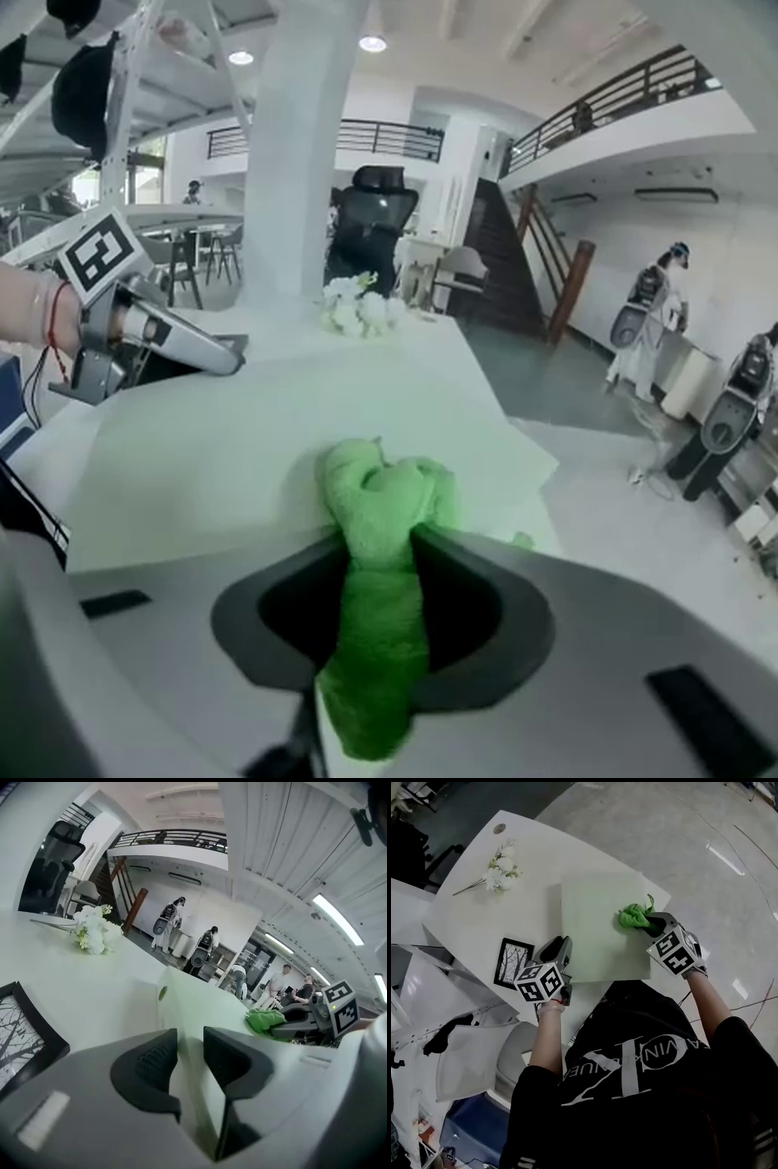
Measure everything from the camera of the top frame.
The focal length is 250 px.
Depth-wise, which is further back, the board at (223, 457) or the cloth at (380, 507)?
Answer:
the board
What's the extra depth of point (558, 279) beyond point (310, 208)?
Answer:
2.135 m
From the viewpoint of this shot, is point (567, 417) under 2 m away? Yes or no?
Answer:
yes
